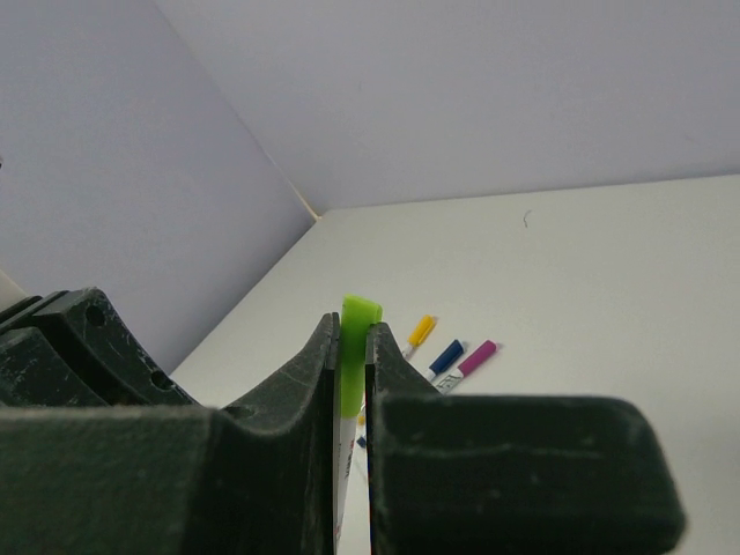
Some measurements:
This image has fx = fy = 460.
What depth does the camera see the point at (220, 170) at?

33.7 in.

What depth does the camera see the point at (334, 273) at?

28.5 in.

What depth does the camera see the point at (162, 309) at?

31.2 in.

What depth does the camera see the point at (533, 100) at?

20.5 in.

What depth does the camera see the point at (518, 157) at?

23.2 in.

